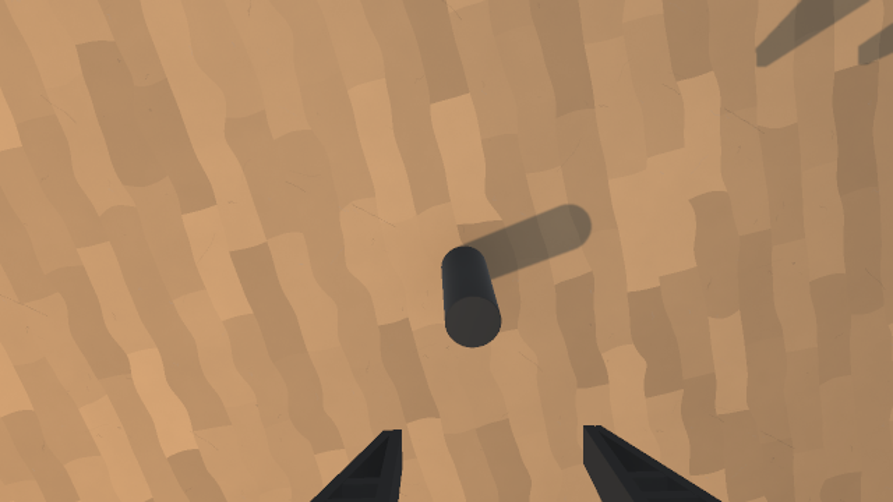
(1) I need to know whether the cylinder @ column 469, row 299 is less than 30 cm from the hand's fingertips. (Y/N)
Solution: Y
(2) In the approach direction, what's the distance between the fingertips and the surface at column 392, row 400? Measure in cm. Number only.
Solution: 25.0
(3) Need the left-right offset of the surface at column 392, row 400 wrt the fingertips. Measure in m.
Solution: left: 0.043
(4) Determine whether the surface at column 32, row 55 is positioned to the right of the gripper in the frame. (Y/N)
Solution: N
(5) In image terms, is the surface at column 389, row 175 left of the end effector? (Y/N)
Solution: Y
